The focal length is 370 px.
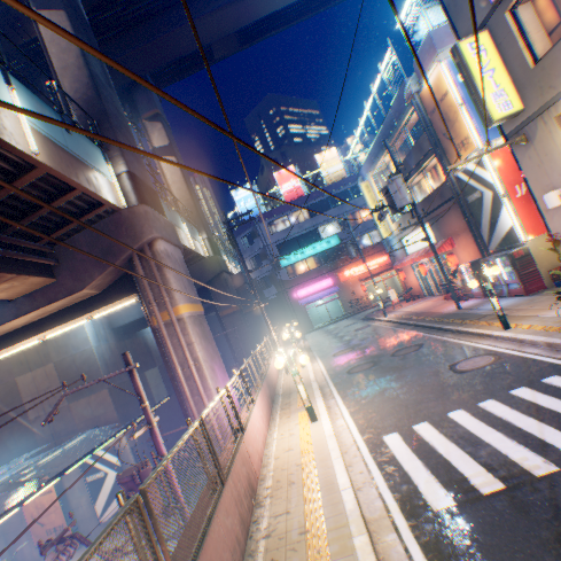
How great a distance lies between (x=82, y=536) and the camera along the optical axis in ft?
28.7

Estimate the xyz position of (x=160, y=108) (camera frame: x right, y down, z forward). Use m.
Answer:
(-10.05, -14.13, 30.18)

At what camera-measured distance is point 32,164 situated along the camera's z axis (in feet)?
31.2

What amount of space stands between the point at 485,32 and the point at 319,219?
1398 inches

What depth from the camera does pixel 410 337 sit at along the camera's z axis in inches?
744

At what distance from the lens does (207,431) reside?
20.0 ft

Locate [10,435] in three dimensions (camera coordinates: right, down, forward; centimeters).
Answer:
(-1860, 1068, 2326)

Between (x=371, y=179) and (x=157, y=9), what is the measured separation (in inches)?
807

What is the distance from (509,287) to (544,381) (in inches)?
421

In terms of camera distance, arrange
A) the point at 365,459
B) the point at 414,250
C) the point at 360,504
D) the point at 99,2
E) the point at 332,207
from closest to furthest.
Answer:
1. the point at 360,504
2. the point at 365,459
3. the point at 99,2
4. the point at 414,250
5. the point at 332,207

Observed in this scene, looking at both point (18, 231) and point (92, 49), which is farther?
point (18, 231)

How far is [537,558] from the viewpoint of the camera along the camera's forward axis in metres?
4.25

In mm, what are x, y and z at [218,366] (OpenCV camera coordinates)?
(-2704, 3710, 15396)

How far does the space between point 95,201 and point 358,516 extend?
12550 millimetres

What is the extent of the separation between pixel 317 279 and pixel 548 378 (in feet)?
123

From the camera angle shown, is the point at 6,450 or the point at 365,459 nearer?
the point at 365,459

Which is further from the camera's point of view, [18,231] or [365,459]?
[18,231]

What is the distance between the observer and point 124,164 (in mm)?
14407

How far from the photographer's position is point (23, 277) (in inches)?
470

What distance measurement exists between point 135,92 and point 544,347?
31.4 metres

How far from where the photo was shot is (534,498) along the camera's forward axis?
5.18 metres

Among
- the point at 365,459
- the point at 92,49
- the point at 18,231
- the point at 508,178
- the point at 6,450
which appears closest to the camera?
the point at 92,49

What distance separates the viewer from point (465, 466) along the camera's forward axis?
254 inches
